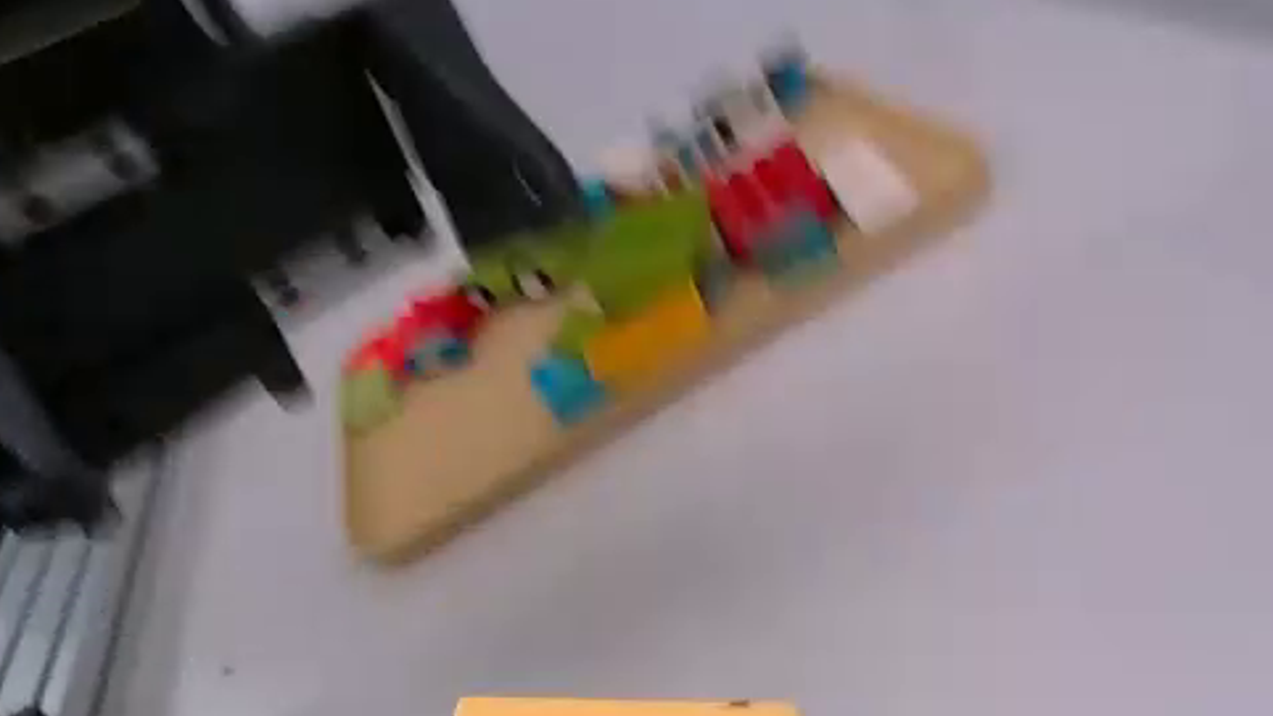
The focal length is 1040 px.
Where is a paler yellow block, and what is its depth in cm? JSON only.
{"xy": [629, 350], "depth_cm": 51.2}
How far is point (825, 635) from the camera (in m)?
0.359
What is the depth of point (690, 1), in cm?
78.8
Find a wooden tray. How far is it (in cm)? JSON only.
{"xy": [471, 442], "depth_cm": 57.7}
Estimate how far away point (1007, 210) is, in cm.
48.5
